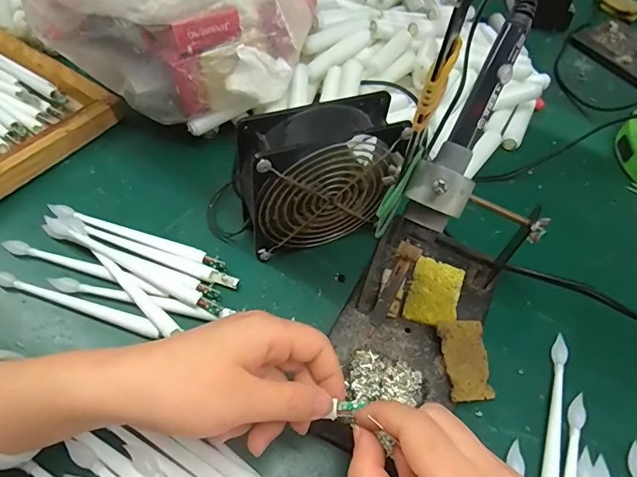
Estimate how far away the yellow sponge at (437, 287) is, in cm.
34.4
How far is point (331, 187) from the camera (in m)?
0.31
